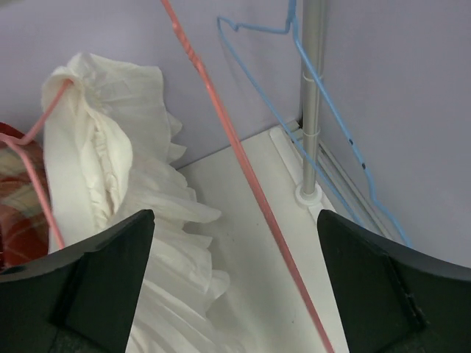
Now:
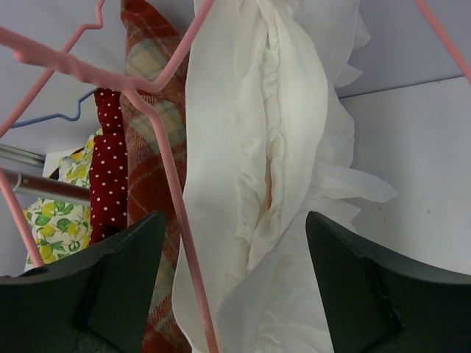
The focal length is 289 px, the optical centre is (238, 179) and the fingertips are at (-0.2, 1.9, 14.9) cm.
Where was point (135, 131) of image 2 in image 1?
[6, 206]
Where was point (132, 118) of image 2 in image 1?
[2, 198]
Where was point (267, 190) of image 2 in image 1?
[110, 209]
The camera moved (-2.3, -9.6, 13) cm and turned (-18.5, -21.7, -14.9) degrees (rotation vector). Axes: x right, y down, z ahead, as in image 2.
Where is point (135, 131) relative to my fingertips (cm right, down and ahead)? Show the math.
Same point in image 1: (6, 206)
Lens distortion: small
With the camera's turn undone = (6, 206) rotated by (18.5, 21.7, 14.9) degrees = (154, 75)
Shift in y = 75 - 131 = -56 px
Pixels from centre = 75 - 179 = -104 px
Depth = (focal length * move down - pixels from centre * move ahead) / shift = (289 * (-9.6) - (-104) * 13) / (-56) = (-2774.4 - (-1352)) / (-56) = -1422.4 / (-56) = 25.4 cm
Right of the camera = (x - centre x) * depth / focal length = (135 - 238) * 25.4 / 289 = -9.1 cm
Down from the camera = (y - centre y) * depth / focal length = (131 - 179) * 25.4 / 289 = -4.2 cm
From the fingertips = (right, down, depth) - fingertips = (-9.1, -4.2, 25.4) - (-0.2, 1.9, 14.9) = (-8.9, -6.1, 10.5) cm
If I closed now, would that point be between the fingertips? no
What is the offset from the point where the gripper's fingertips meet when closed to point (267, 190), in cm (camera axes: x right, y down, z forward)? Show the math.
Same point in image 1: (110, 209)
Lens distortion: small
With the camera's turn undone = (110, 209) rotated by (18.5, 21.7, 14.9) degrees = (233, 97)
Shift in y = 97 - 190 = -93 px
Pixels from centre = 97 - 179 = -82 px
Depth = (focal length * move down - pixels from centre * move ahead) / shift = (289 * (-9.6) - (-82) * 13) / (-93) = (-2774.4 - (-1066)) / (-93) = -1708.4 / (-93) = 18.4 cm
Right of the camera = (x - centre x) * depth / focal length = (267 - 238) * 18.4 / 289 = 1.8 cm
Down from the camera = (y - centre y) * depth / focal length = (190 - 179) * 18.4 / 289 = 0.7 cm
From the fingertips = (right, down, depth) - fingertips = (1.8, 0.7, 18.4) - (-0.2, 1.9, 14.9) = (2.0, -1.2, 3.5) cm
If I closed now, would that point be between the fingertips? no
